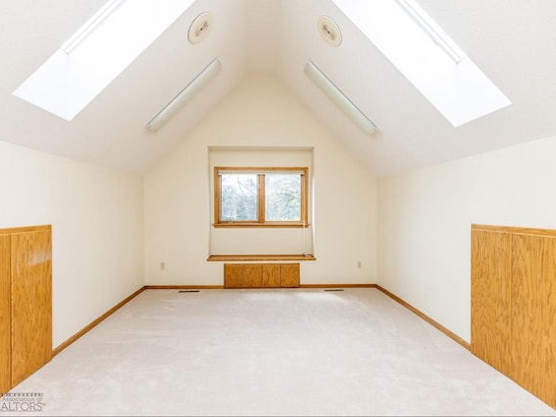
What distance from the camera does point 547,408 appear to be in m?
1.90

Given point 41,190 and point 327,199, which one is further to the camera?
point 327,199

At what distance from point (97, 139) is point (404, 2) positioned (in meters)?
2.81

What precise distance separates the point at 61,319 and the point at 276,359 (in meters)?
1.87

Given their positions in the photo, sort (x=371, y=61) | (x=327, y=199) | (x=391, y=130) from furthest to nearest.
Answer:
(x=327, y=199)
(x=391, y=130)
(x=371, y=61)

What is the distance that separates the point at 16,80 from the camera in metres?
1.68

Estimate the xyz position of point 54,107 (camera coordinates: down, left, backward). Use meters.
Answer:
(-0.72, 1.60, -2.10)

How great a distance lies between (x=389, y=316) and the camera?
11.3 ft

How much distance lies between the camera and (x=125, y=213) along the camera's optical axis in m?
3.92

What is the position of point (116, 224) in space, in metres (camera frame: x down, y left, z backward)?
(0.20, 1.99, -3.66)

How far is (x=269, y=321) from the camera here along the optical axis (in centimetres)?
324

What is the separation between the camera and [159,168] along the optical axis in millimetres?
4550

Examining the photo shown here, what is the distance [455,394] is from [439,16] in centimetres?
238

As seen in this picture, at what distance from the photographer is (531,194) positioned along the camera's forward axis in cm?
210

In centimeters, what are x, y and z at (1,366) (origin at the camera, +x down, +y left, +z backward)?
(101, 177, -187)

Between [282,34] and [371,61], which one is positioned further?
[282,34]

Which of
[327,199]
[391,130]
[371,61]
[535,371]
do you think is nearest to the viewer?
[535,371]

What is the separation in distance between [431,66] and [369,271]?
124 inches

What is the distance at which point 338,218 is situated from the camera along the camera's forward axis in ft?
15.6

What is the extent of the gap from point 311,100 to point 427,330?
10.3 feet

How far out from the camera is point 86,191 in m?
2.97

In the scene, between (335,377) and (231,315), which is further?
(231,315)

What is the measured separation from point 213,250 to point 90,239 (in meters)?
2.05
